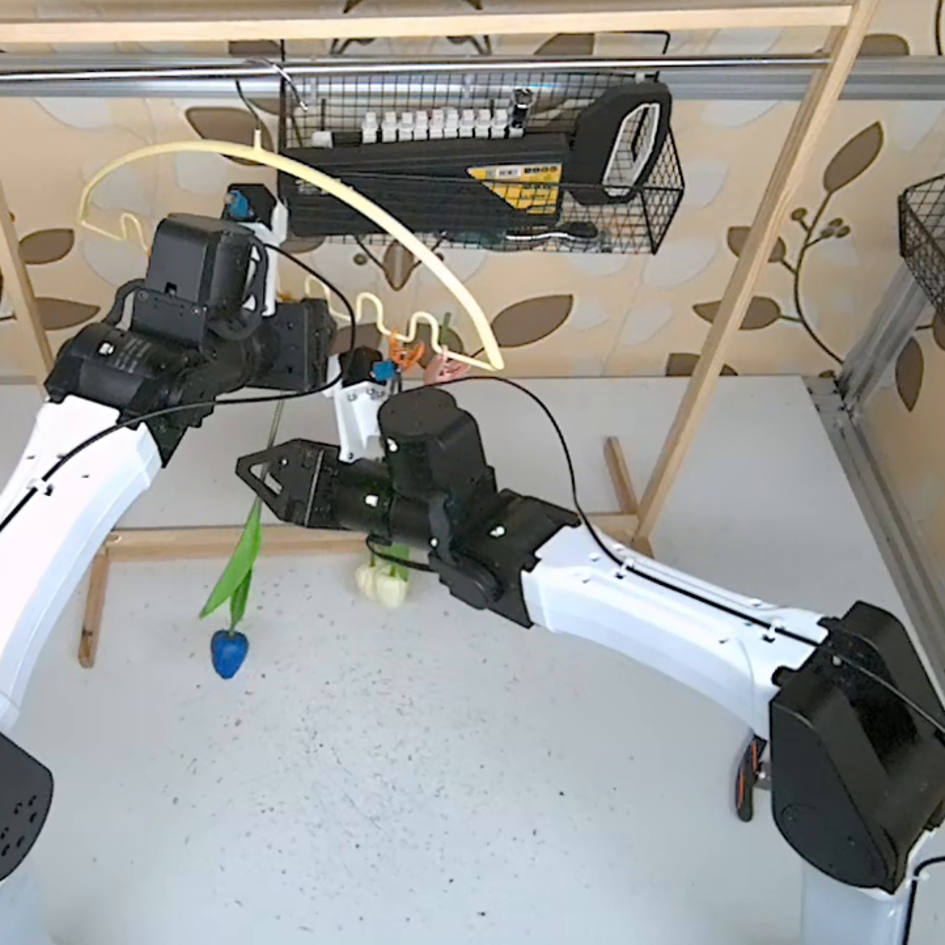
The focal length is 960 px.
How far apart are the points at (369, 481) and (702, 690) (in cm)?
28.4
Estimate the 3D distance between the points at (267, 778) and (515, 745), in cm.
23.9
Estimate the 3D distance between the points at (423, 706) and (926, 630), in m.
0.547
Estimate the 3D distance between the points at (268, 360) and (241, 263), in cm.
10.0
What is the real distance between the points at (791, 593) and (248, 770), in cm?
60.1
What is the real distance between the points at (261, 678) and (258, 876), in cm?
19.3
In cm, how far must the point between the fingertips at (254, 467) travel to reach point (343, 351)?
12.9
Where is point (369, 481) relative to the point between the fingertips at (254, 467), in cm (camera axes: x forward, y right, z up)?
-9.2, 9.6, -1.1
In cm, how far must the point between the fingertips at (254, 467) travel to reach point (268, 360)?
15.5
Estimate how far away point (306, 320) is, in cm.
69.5
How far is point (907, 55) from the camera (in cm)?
93.4
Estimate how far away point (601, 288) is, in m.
1.157
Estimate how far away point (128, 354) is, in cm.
55.6
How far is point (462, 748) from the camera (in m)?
0.926
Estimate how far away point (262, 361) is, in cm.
68.2
